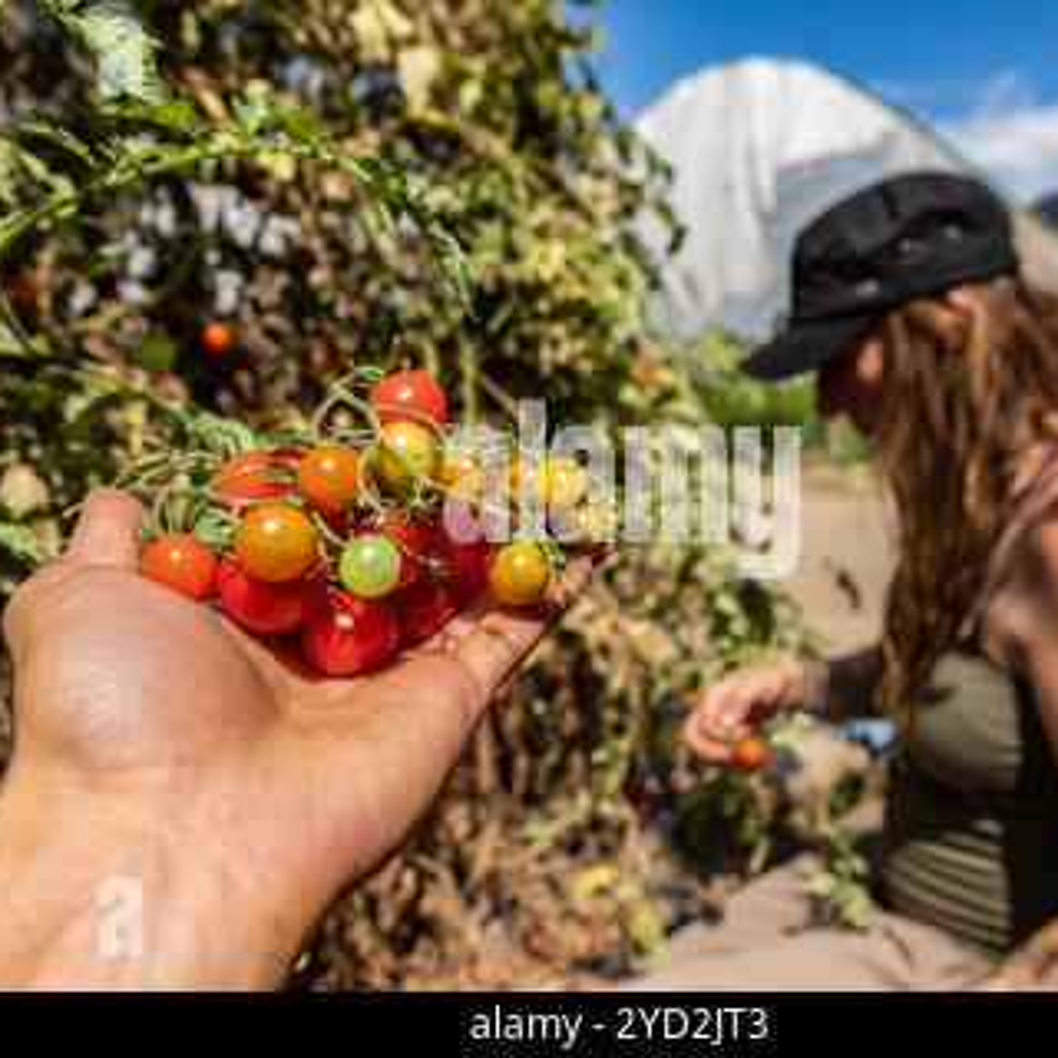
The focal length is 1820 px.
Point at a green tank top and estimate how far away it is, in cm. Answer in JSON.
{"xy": [986, 781], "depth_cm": 157.8}
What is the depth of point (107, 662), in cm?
103.3
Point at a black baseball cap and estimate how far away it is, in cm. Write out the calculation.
Pixel: (884, 262)
Edges: (742, 365), (993, 193)
Size in pixels = √((993 - 742)² + (365 - 193)²) = 304 px
True size ≈ 27.4 cm
Depth = focal length · true size / size in pixels = 1820 · 27.4 / 304 = 164.0 cm
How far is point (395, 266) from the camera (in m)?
1.599
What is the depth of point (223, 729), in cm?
104.4
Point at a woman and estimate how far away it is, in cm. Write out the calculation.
Pixel: (996, 613)
Edges: (930, 176), (1056, 983)
Size in pixels = √((1056 - 930)² + (983 - 176)²) = 817 px
True size ≈ 71.4 cm
Depth = focal length · true size / size in pixels = 1820 · 71.4 / 817 = 159.1 cm
